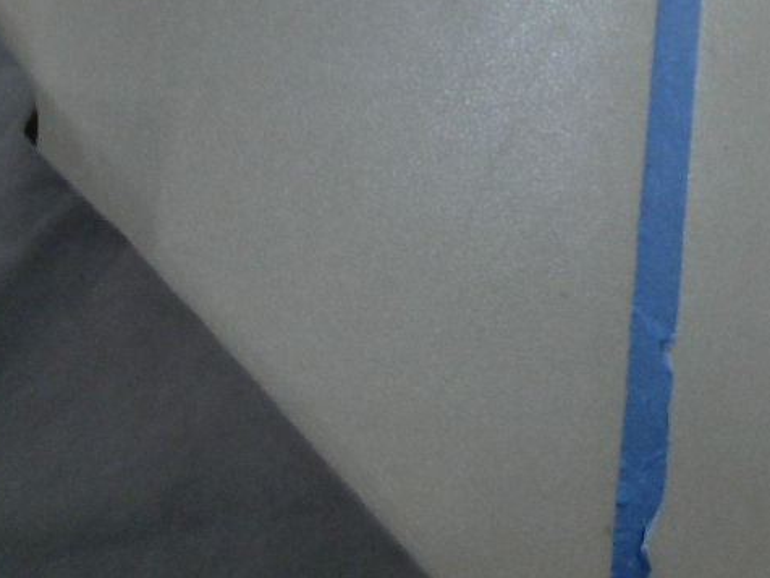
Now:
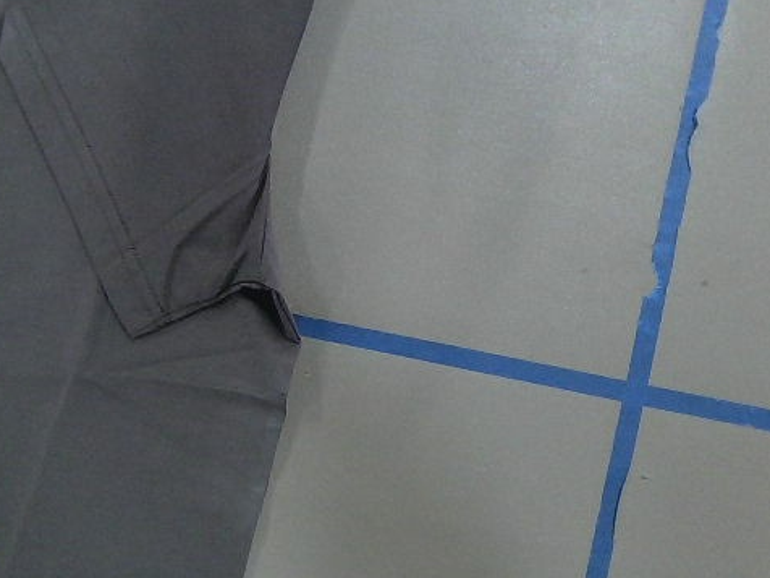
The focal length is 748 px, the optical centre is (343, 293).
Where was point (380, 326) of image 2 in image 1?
out of view
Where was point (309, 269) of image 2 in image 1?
out of view
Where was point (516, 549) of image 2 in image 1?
out of view
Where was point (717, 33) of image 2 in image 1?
[666, 356]
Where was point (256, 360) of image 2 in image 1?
out of view
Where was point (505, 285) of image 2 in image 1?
out of view
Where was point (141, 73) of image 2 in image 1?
out of view
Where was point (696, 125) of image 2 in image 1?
[648, 563]
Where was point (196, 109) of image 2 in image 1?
out of view
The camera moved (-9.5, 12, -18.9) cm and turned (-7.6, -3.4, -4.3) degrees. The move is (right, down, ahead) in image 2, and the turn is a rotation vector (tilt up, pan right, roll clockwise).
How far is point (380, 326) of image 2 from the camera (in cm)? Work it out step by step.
Match in image 1: out of view, so can't triangulate
Depth ≈ 36.2 cm
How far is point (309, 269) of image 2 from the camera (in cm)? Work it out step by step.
Match in image 1: out of view, so can't triangulate
Depth ≈ 36.5 cm
